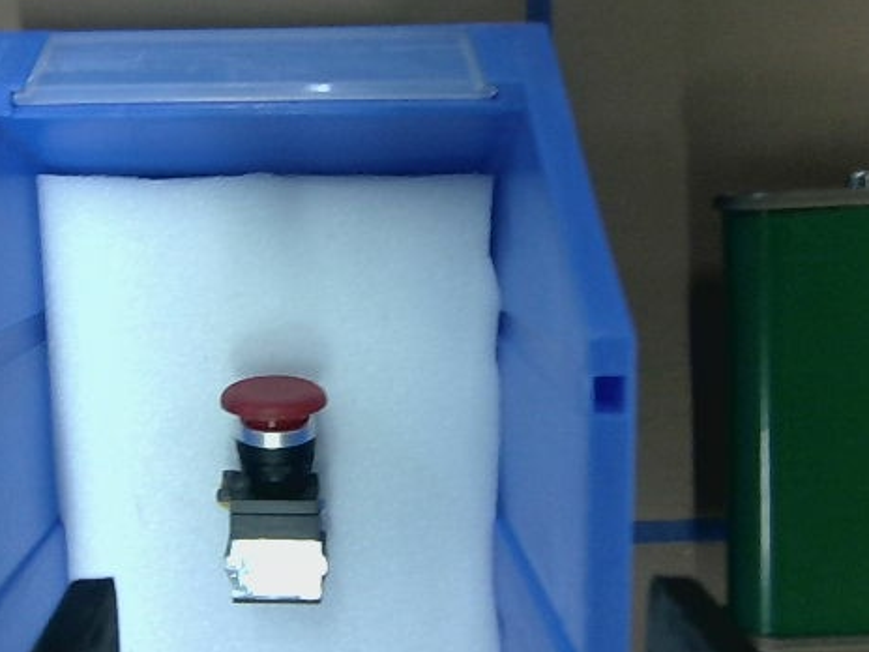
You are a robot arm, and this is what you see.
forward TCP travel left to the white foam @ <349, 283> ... 173 millimetres
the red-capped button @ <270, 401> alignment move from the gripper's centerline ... 32 millimetres to the left, 1 millimetre up
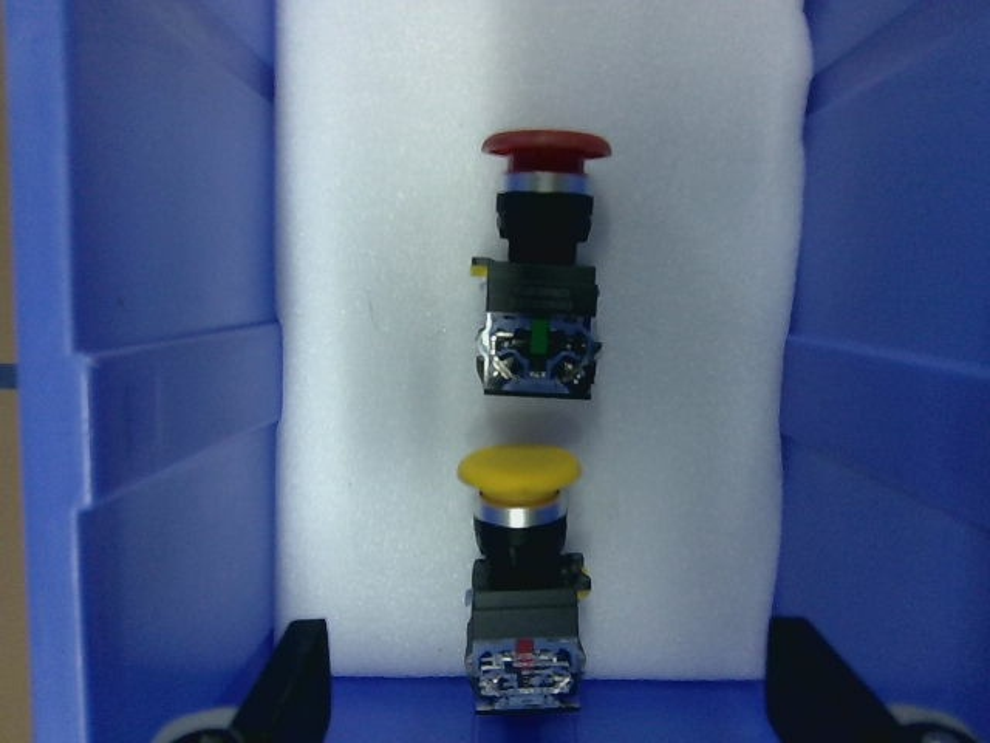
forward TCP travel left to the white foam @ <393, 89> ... 88 millimetres
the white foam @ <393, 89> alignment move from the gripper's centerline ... 47 millimetres to the left, 141 millimetres up
